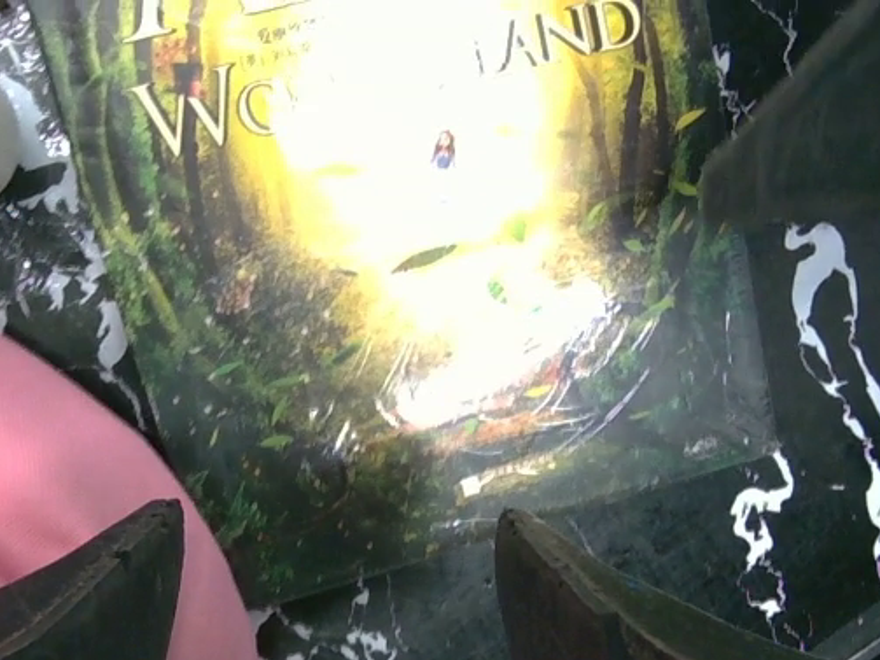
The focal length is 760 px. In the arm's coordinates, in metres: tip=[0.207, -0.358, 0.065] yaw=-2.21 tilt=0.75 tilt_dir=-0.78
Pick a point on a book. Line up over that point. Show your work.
Book: pixel (434, 296)
Going straight down, the gripper lands at: (312, 472)
Gap right in the picture ≈ 0.032 m
Gap up in the picture ≈ 0.045 m
Picture right, in the arm's axes = (cos(yaw), sin(yaw)) = (cos(-2.21), sin(-2.21)) = (-0.597, -0.803)
Picture up, in the arm's axes = (-sin(yaw), cos(yaw)) = (0.803, -0.597)
Move = gap right × picture right + gap up × picture up = 0.032 × (-0.597, -0.803) + 0.045 × (0.803, -0.597) = (0.017, -0.053) m
New position = tip + move = (0.207, -0.358) + (0.017, -0.053) = (0.224, -0.411) m
Length of the move = √(0.017² + (-0.053)²) = 0.056 m
Already lined up (within 0.02 m)? 0.056 ≥ 0.02, so no
